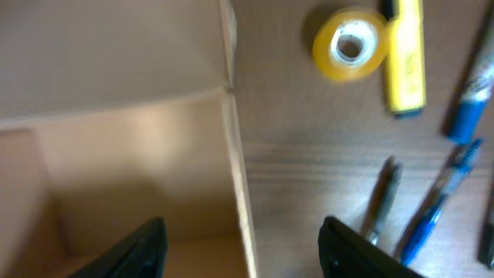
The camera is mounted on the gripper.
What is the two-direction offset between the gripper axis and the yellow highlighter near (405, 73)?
13.2 cm right, 3.0 cm up
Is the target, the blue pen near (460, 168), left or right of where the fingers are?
right
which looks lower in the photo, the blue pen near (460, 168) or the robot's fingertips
the robot's fingertips
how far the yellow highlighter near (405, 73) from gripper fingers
~19.7 cm
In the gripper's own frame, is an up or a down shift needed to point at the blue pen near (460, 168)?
down
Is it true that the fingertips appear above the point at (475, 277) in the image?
yes
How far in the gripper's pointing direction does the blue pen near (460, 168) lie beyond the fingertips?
~12.8 cm
